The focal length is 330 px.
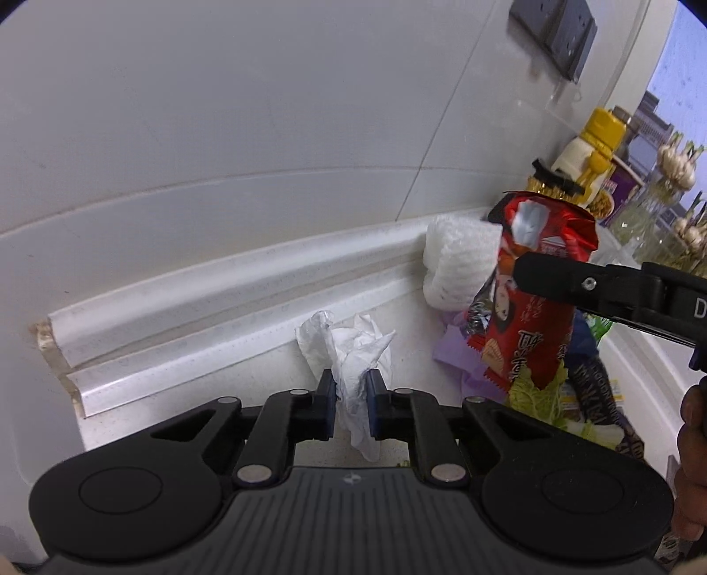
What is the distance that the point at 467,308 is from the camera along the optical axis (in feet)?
0.809

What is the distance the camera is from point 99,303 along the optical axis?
117 millimetres

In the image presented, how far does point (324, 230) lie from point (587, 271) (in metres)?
0.154

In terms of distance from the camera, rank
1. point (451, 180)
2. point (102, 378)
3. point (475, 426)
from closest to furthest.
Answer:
point (475, 426)
point (102, 378)
point (451, 180)

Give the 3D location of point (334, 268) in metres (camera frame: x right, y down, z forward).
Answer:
(-0.016, -0.019, 0.219)

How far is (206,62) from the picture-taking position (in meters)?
0.085

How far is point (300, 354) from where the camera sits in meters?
0.207

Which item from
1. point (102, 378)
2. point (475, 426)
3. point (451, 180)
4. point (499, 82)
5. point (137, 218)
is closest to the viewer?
point (475, 426)

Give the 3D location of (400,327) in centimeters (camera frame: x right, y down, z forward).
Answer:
(3.3, 2.4, 25.3)

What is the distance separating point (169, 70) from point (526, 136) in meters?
0.339

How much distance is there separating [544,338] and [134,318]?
0.681 ft

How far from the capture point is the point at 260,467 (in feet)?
0.197

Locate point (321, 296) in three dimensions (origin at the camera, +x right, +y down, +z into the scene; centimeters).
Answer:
(-2.6, -0.1, 23.1)

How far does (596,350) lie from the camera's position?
0.224 metres

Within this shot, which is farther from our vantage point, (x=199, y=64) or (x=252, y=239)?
(x=252, y=239)

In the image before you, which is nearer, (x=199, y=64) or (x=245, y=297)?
(x=199, y=64)

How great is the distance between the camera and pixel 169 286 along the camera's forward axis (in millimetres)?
140

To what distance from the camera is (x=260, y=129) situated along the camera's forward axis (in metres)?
0.124

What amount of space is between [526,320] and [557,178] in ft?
0.660

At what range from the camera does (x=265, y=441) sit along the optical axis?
0.069 meters

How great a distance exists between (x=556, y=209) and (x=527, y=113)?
19.9cm

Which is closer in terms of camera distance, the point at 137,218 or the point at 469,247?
the point at 137,218
